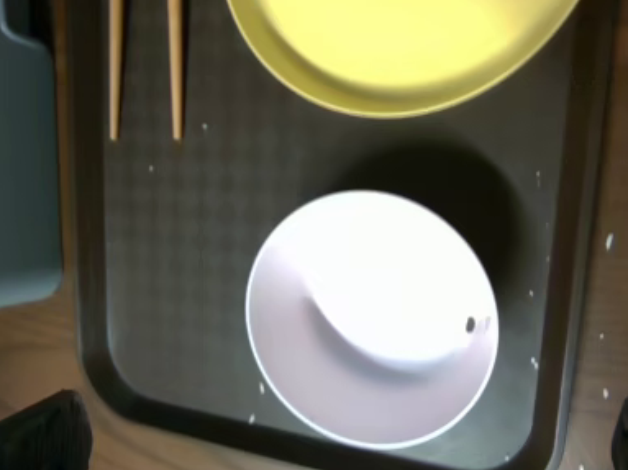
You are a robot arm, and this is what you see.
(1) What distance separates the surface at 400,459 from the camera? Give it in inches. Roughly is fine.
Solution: 12 in
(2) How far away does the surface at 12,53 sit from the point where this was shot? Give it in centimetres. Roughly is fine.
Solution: 33 cm
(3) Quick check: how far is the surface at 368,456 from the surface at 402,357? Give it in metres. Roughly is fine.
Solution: 0.07 m
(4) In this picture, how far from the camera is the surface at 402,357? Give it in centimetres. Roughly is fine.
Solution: 28 cm
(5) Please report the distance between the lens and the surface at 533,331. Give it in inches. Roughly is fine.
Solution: 10 in
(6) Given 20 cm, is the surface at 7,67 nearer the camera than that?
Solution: no
